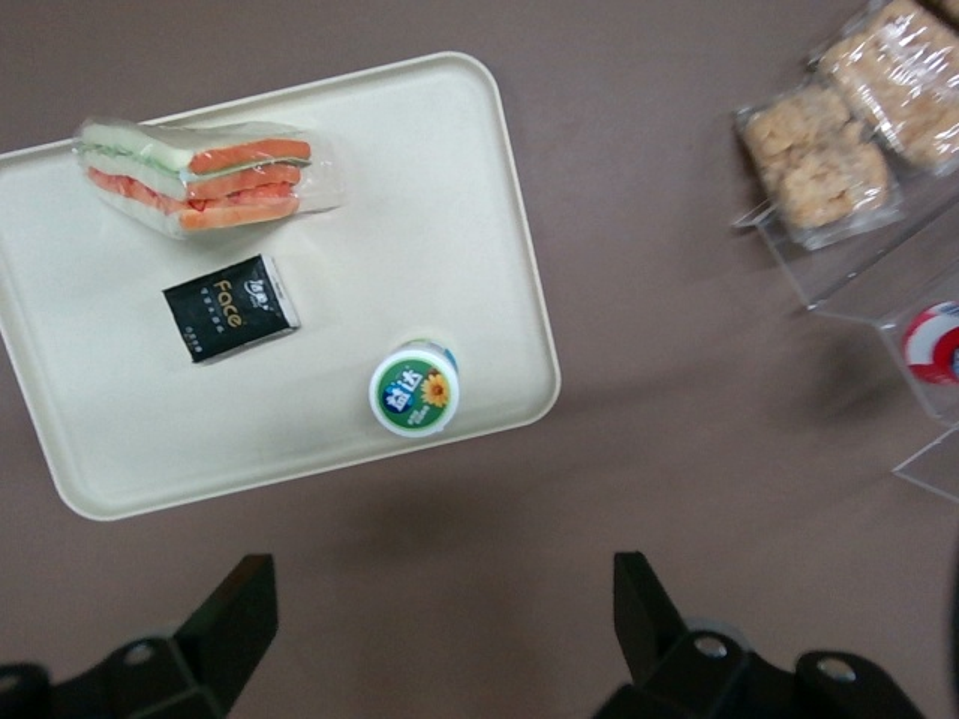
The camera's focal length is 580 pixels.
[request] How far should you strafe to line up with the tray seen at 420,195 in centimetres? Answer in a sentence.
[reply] The lateral move that lines the hand up with the tray seen at 420,195 is 3.9 centimeters left.
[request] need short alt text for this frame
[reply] Open gripper above packaged snacks
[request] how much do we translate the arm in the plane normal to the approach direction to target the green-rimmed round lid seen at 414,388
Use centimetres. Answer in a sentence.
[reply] The in-plane displacement between the gripper axis and the green-rimmed round lid seen at 414,388 amounts to 3.3 centimeters left and 1.3 centimeters up.
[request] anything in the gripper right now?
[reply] No, the jaws are open and empty.
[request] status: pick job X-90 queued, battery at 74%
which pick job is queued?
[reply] Pick job X-90 is queued.
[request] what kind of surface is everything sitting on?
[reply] plain brownish-grey surface
